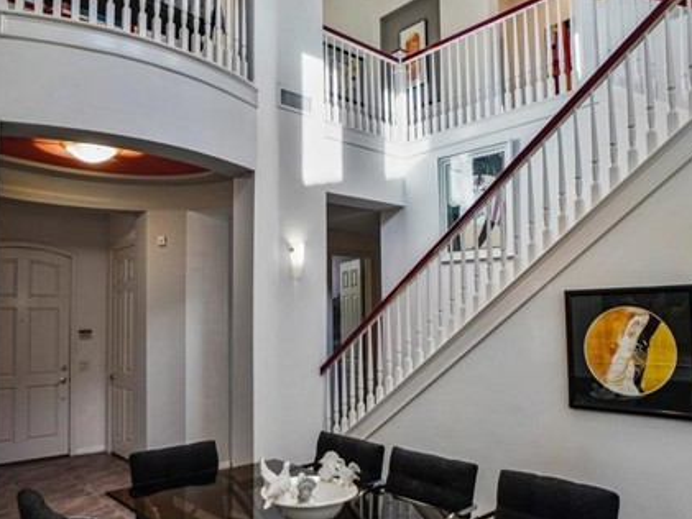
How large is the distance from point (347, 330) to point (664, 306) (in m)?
5.51

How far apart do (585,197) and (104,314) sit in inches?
215

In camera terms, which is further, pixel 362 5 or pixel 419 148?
pixel 362 5

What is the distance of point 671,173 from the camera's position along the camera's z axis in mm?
2791

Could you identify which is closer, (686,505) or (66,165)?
(686,505)

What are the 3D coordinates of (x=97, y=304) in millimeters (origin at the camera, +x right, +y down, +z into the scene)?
(-3010, 555, 6269)

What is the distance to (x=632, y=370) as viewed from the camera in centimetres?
278

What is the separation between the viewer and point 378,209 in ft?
18.3

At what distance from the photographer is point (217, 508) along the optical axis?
7.78 ft

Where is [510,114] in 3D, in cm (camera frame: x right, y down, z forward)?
(151, -133, 499)

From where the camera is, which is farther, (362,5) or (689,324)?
(362,5)

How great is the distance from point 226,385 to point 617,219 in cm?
415

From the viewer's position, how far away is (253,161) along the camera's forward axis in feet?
14.0

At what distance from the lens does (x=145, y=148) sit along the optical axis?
365cm

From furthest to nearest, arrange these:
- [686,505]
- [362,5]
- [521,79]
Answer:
[362,5] → [521,79] → [686,505]

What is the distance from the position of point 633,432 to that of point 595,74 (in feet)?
6.60

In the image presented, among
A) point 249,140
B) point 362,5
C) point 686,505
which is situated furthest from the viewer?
point 362,5

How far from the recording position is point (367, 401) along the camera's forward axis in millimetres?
4105

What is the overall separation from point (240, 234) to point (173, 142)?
0.98 m

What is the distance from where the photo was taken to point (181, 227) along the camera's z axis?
562 cm

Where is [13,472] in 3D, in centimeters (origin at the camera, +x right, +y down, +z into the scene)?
(-342, 219, 518)

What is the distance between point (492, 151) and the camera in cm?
507

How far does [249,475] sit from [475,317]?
1.72 metres
